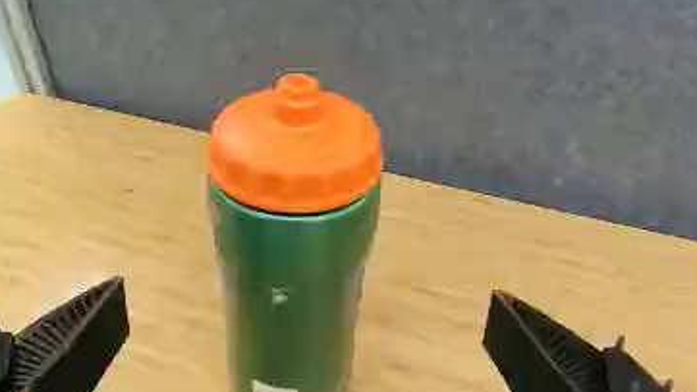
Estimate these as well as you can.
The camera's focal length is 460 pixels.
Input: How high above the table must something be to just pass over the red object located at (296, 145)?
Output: It reaches 0.220 m.
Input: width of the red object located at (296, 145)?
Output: 0.064 m, roughly.
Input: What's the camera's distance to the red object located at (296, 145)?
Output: 0.167 m or so.
